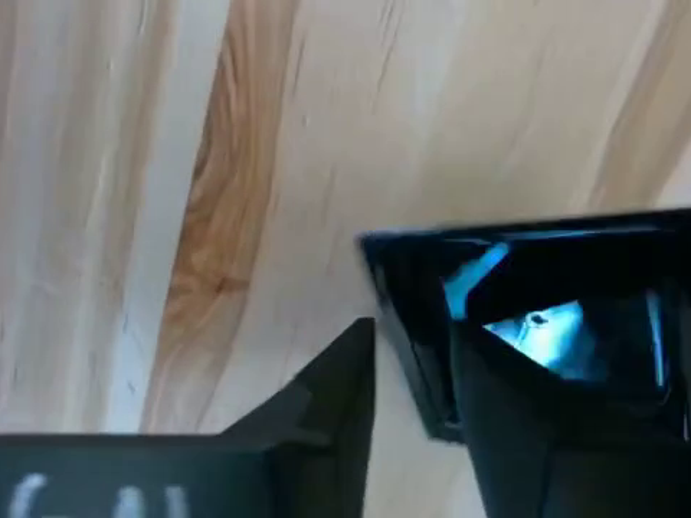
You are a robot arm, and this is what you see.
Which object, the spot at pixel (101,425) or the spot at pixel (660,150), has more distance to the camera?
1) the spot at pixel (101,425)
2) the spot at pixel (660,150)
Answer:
2
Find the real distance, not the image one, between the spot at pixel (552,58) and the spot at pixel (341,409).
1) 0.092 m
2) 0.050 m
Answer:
1
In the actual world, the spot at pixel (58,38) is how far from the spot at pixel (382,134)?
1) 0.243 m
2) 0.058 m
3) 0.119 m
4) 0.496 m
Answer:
2
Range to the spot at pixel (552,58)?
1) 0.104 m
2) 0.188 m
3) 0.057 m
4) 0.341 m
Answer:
1
